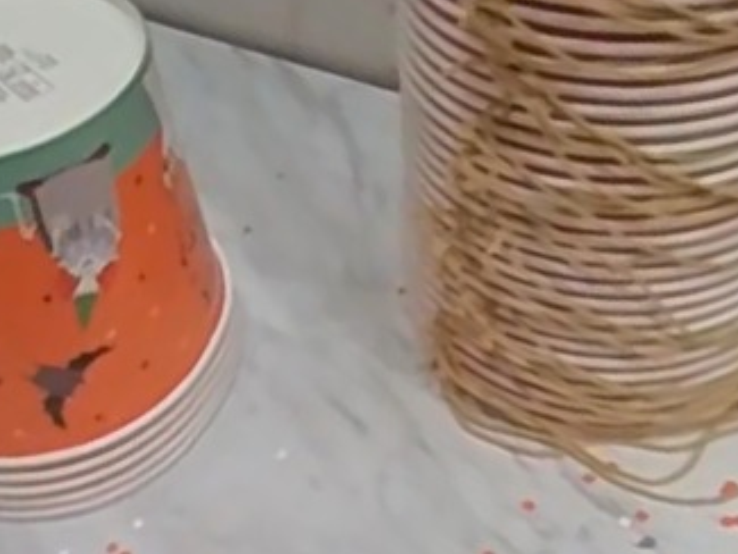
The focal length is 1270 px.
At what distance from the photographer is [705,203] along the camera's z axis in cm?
45.6

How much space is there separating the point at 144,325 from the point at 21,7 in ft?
0.468

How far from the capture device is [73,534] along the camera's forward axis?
506mm

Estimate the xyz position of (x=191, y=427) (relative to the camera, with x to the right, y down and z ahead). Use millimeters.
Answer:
(-76, 65, 543)

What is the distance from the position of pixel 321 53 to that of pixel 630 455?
31.3 centimetres

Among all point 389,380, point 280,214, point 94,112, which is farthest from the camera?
point 280,214

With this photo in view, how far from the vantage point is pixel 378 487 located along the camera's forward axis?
515 millimetres

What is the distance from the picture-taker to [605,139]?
432 mm

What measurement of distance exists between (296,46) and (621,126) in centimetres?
34.2

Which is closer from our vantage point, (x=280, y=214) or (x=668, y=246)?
(x=668, y=246)

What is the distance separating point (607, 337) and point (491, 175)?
0.084 meters

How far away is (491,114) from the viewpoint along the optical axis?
1.450 feet

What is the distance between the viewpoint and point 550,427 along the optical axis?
0.529 metres

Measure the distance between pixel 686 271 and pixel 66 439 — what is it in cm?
24.0

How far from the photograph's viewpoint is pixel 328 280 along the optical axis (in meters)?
0.608

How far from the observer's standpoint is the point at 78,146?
0.432 meters

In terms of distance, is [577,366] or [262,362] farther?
[262,362]

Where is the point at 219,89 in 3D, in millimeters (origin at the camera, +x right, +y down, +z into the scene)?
(-85, -107, 719)

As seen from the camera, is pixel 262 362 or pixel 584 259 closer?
pixel 584 259

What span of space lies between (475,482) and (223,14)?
1.171 ft

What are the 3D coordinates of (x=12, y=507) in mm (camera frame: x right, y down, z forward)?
(-143, 93, 505)

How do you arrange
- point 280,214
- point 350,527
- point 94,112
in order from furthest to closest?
1. point 280,214
2. point 350,527
3. point 94,112

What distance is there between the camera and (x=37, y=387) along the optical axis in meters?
0.471
